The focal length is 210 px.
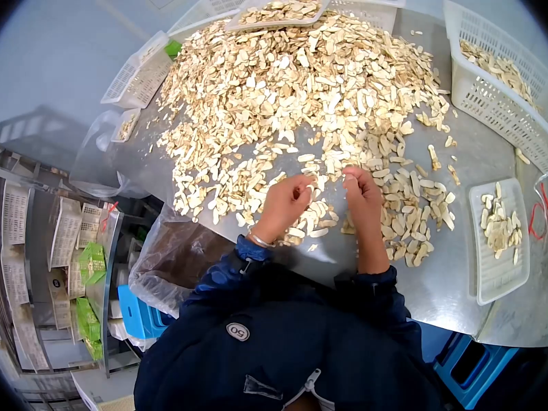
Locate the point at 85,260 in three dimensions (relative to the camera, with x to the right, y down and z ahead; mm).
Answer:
(-1438, 432, 1072)

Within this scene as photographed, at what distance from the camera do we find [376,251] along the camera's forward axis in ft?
1.047

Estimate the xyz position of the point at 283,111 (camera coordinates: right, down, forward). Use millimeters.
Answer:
(27, -256, 530)

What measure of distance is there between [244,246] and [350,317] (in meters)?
0.216

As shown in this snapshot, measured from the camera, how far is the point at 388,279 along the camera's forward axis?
12.28 inches

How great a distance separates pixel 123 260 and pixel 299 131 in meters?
1.940

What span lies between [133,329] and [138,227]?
114.4 cm

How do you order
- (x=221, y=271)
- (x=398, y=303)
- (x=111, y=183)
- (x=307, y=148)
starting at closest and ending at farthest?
1. (x=398, y=303)
2. (x=221, y=271)
3. (x=307, y=148)
4. (x=111, y=183)

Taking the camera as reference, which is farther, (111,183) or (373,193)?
(111,183)

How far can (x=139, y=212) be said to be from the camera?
2.069 meters

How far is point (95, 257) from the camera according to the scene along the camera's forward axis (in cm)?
95.4

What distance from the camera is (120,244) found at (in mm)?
1571

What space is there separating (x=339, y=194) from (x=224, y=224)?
0.294 metres

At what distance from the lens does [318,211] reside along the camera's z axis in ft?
1.465

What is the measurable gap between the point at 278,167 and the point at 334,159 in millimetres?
139

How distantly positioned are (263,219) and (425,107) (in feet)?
1.659

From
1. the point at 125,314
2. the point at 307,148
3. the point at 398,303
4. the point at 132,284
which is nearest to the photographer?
the point at 398,303

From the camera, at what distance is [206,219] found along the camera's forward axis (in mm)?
564

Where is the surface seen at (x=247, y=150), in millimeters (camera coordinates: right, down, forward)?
(-72, -151, 558)

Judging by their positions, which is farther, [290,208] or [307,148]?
[307,148]

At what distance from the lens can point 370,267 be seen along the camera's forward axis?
0.323m

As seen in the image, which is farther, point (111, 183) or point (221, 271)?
point (111, 183)

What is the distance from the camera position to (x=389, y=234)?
38.2 cm
